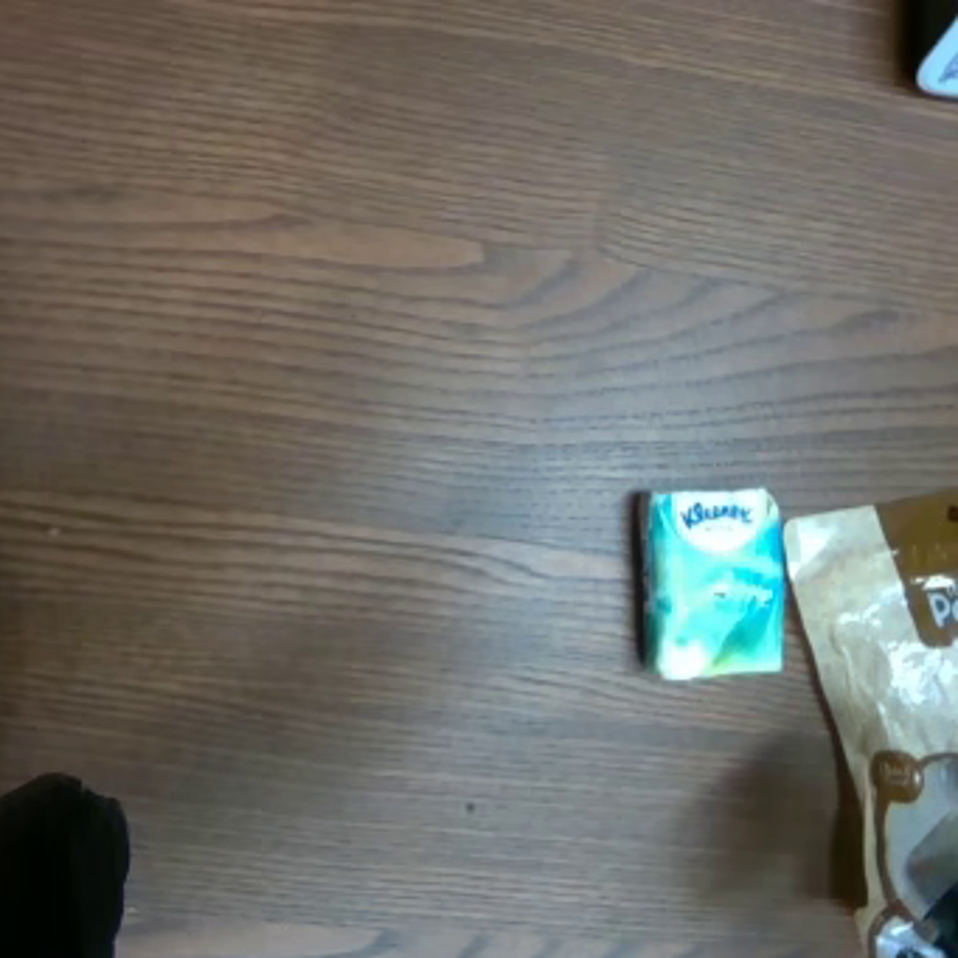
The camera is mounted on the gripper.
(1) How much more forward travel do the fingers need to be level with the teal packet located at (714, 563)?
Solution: ~9.4 inches
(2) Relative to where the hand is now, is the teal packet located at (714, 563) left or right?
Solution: Right
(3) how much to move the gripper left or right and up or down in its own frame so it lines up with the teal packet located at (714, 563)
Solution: Right: 2.7 inches and down: 4.1 inches
